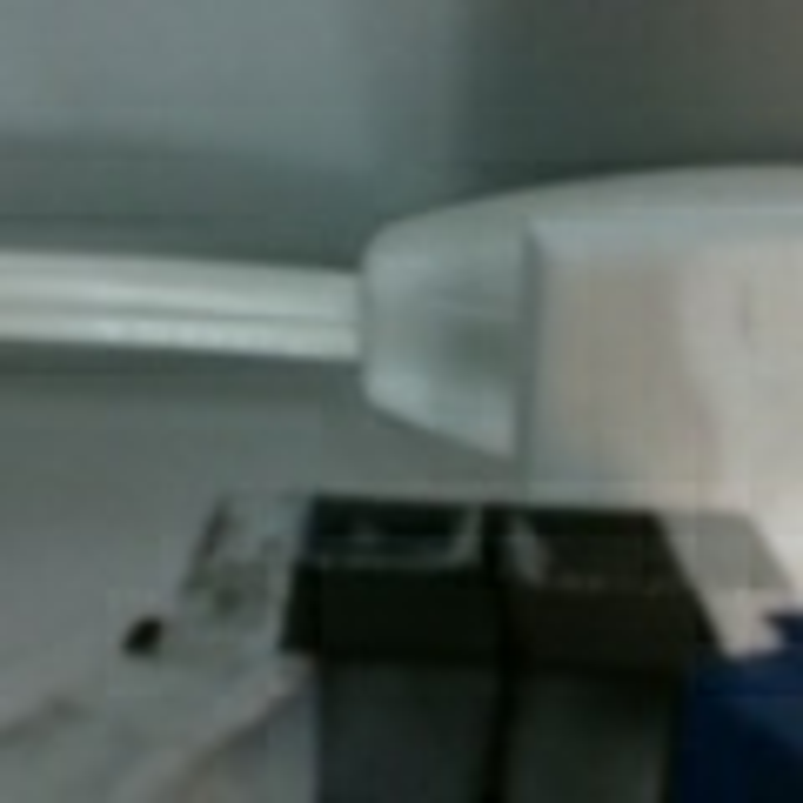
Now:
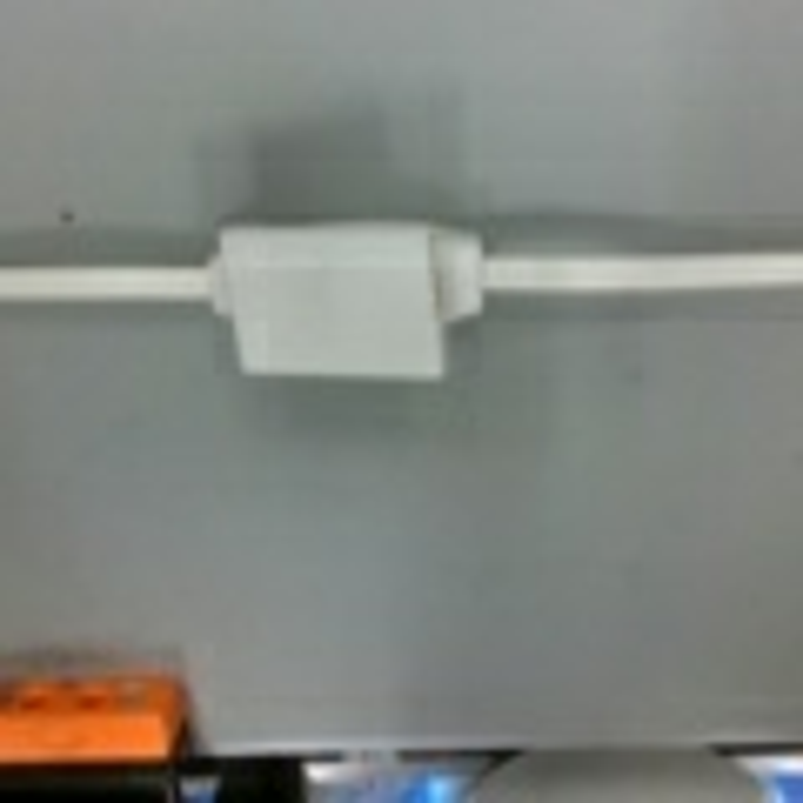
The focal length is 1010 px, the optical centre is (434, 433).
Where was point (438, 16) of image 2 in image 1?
out of view
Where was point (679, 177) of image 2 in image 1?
out of view
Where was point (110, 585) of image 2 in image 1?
out of view
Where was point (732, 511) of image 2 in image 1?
out of view
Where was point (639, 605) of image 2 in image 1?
out of view
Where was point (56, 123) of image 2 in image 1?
out of view
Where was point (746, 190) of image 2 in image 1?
out of view
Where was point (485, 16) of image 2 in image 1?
out of view
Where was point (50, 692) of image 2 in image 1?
out of view
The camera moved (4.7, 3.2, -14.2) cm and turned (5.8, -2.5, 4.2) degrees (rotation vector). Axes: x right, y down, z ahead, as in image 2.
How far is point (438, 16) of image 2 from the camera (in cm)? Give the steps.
Match in image 1: out of view, so can't triangulate
Depth: about 20.7 cm
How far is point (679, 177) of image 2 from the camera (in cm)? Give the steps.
Match in image 1: out of view, so can't triangulate
Depth: about 21.5 cm
